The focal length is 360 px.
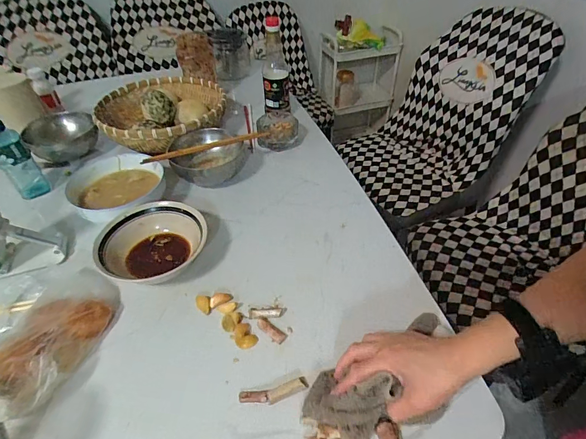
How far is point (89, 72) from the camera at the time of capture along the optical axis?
1428 millimetres

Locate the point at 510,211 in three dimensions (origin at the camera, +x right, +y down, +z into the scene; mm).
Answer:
(613, -23, 1023)

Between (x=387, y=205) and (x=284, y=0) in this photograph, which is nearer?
(x=387, y=205)

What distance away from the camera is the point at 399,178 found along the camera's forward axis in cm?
122.8

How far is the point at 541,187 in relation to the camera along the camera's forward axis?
0.94m

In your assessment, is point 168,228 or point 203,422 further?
point 168,228

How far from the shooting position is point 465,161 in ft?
3.87

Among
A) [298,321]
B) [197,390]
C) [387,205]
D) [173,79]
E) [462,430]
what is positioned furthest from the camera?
[387,205]

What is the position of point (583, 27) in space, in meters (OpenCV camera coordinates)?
(0.879, -0.583, 1.100)

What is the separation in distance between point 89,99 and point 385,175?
1.00 meters

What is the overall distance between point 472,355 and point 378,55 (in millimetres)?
1735

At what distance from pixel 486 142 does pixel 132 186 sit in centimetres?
100.2

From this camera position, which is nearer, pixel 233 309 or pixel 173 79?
pixel 233 309

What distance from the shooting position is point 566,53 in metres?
1.13

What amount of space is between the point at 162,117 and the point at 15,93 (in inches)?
11.65

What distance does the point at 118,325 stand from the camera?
515mm

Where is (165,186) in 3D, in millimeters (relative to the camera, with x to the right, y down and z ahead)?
(-249, -65, 711)

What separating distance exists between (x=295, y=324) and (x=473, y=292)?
0.56 m

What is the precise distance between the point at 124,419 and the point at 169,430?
0.193 feet

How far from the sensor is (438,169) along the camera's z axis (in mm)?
1254

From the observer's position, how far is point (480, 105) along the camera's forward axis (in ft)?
3.68

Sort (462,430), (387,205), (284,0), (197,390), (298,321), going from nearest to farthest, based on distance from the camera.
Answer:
(462,430), (197,390), (298,321), (387,205), (284,0)

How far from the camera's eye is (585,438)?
0.50 m
